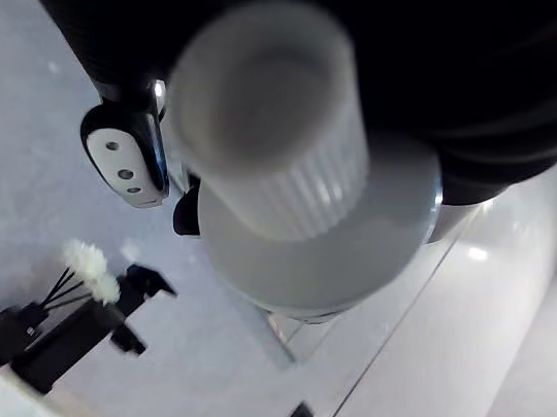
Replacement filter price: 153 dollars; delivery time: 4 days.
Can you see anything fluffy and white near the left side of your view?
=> Yes, there is a fluffy white thing near the left side.
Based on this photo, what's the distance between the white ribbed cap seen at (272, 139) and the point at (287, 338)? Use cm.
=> 57.1
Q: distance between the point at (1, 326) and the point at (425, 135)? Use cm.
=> 37.0
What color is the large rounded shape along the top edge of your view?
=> It is black.
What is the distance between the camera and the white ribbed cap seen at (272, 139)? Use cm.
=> 6.2
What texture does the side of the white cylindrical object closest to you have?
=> Its side has ribs running along it.
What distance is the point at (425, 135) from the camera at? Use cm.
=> 7.7
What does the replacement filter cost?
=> The replacement filter costs 153 dollars.
